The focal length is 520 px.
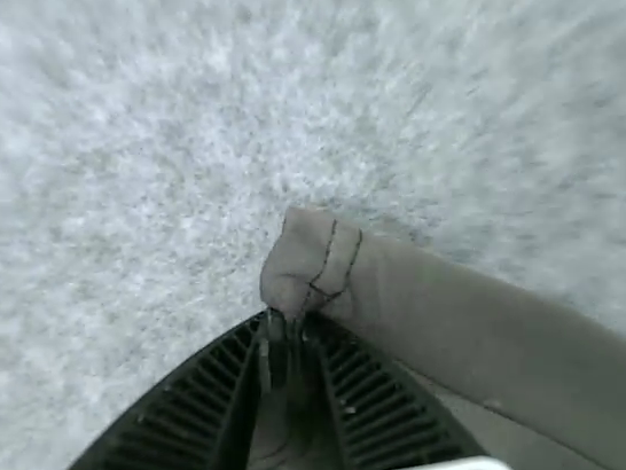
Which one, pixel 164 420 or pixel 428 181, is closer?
pixel 164 420

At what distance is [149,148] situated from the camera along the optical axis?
131mm

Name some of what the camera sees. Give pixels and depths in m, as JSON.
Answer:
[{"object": "olive shirt", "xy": [472, 338], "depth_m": 0.135}]

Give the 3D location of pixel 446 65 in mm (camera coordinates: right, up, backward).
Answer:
(33, 42, -131)

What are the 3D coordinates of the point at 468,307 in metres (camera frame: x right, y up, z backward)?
(0.040, -0.019, -0.133)

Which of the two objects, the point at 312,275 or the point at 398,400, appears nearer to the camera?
the point at 398,400

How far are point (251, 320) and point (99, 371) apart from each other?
5.2cm

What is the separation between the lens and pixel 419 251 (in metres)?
0.129

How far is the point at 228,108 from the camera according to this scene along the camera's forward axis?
13.0 cm

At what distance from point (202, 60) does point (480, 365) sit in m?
0.105

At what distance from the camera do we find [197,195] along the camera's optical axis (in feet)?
0.441

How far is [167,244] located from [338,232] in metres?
0.046

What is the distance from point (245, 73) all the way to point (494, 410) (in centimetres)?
11.0

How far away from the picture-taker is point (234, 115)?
0.130 m

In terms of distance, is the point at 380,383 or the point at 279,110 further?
the point at 279,110

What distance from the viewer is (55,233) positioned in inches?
5.31

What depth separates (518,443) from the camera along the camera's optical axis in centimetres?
14.3

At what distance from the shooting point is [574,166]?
5.42 inches
